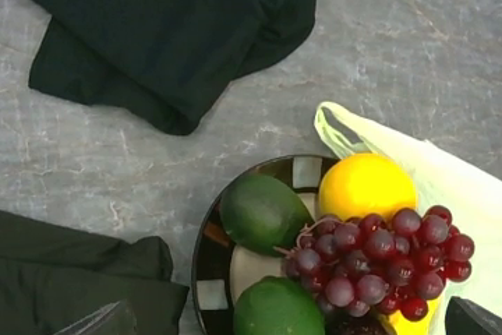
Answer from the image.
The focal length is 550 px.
Measured from the fingertips, the dark round plate at (207, 271) is 28.6 centimeters away.
Depth-wise, along the approach, the yellow lemon at (367, 184) lies in front of the fingers by 22.4 centimeters.
The off-center distance of the yellow lemon at (367, 184) from the gripper centerline is 5.8 centimeters right.
